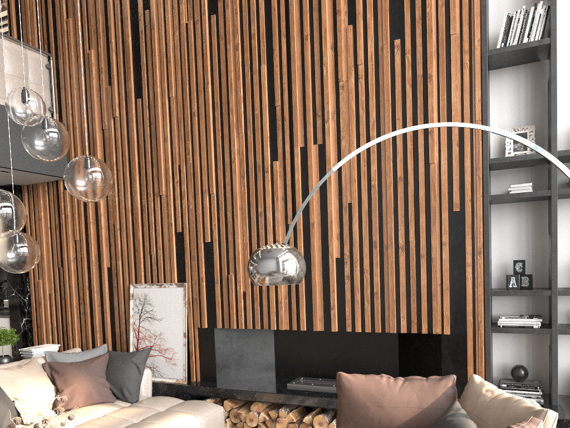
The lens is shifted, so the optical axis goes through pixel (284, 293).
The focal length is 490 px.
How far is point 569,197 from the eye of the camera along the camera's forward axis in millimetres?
3782

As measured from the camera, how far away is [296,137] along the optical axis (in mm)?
4238

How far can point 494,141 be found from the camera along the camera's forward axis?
4049mm

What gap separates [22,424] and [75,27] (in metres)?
4.14

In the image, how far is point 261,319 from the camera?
4547 mm

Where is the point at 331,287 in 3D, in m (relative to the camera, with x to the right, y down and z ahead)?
(0.40, -0.05, 4.19)

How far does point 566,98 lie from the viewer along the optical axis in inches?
150

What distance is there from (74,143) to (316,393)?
12.3 ft

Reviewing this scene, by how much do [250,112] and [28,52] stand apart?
2653 millimetres

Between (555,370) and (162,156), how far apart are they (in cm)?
398

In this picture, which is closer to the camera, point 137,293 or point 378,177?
point 378,177

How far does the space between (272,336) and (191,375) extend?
902 millimetres

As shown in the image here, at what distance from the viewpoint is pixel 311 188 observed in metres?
4.21

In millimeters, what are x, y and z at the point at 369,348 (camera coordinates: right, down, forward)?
(794, 514, 4588)

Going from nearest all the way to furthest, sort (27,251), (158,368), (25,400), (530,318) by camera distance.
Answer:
(27,251) → (530,318) → (25,400) → (158,368)

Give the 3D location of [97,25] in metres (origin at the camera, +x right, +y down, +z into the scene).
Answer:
(-1.96, -2.80, 5.10)

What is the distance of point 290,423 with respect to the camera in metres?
4.35

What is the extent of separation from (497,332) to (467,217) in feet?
3.07

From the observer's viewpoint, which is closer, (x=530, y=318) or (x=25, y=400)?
(x=530, y=318)

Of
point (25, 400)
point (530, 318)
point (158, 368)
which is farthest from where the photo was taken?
point (158, 368)

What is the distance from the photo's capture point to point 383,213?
398 centimetres

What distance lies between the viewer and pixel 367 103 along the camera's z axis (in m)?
3.99

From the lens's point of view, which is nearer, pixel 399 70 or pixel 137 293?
pixel 399 70
